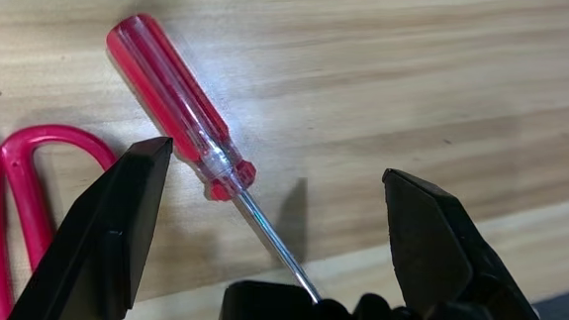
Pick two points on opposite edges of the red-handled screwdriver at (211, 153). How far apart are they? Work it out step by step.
True span ≈ 12.7 cm
Edge pixels: (122, 21), (297, 280)
Span in pixels = √((297 - 122)² + (280 - 21)²) = 313 px
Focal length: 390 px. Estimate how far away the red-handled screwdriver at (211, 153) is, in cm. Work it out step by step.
Depth = focal length · true span / span in pixels = 390 · 12.7 / 313 = 15.8 cm
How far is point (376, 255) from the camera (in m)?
0.179
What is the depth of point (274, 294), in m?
0.064
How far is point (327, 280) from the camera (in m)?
0.173
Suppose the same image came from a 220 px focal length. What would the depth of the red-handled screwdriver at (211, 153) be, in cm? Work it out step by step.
Depth = focal length · true span / span in pixels = 220 · 12.7 / 313 = 8.9 cm
